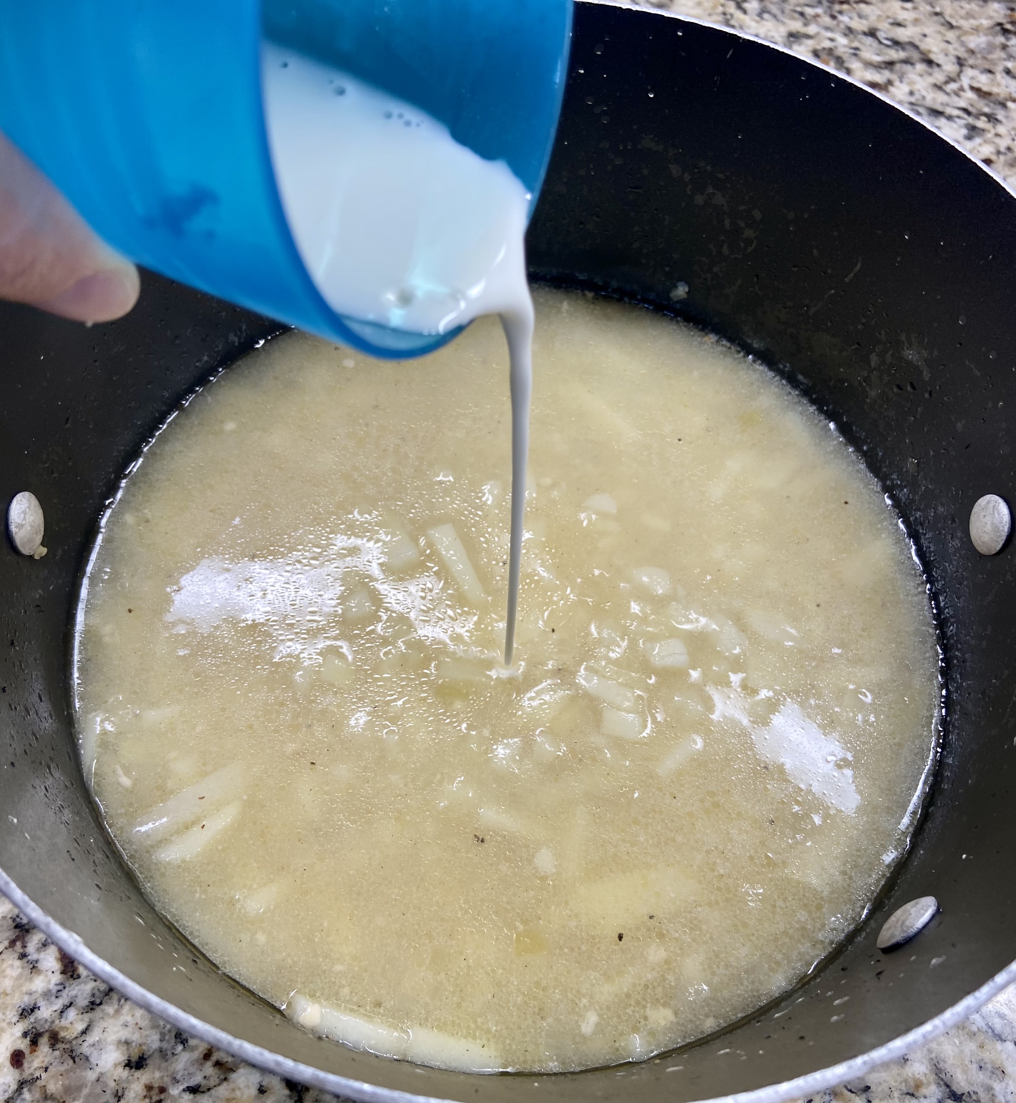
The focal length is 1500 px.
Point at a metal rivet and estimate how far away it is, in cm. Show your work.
Position in the image: (26, 524)
Edge pixels: (21, 492), (32, 555)
Apparent size = sqrt((32 - 21)^2 + (555 - 492)^2) = 64 px
True size ≈ 1.5 cm
Depth = focal length * true size / apparent size = 1500 * 1.5 / 64 = 35.2 cm
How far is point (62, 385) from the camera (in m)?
0.363
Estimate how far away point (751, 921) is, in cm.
33.8
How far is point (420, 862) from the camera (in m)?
0.337
